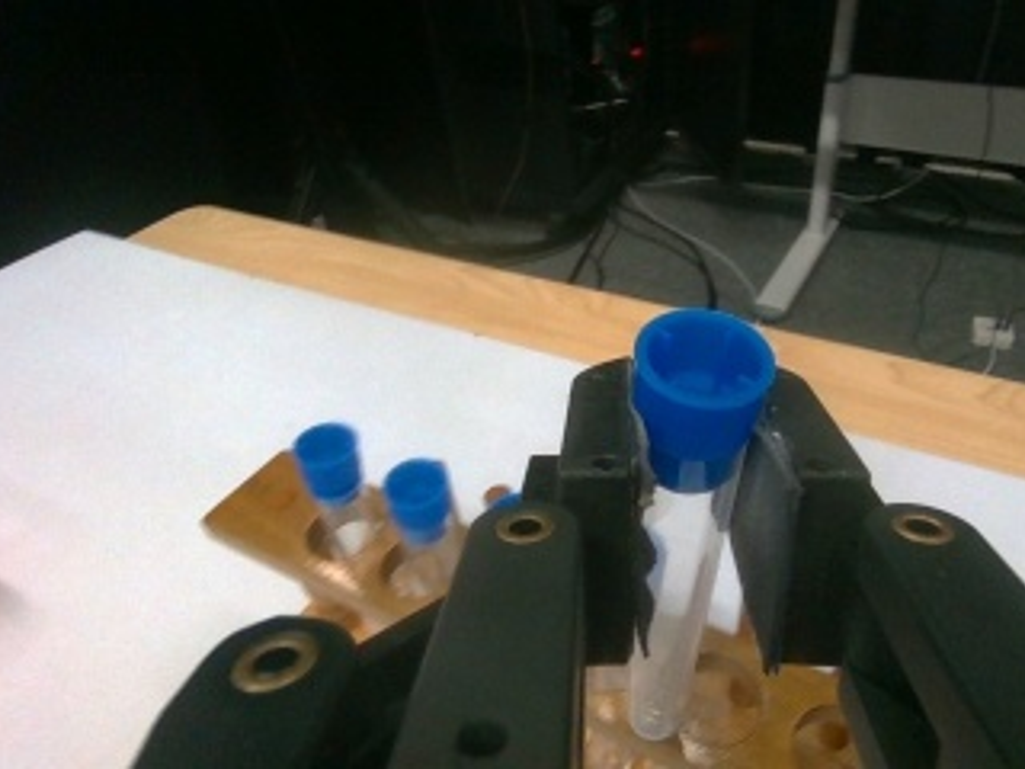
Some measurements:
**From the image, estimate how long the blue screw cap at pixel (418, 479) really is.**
Approx. 0.022 metres.

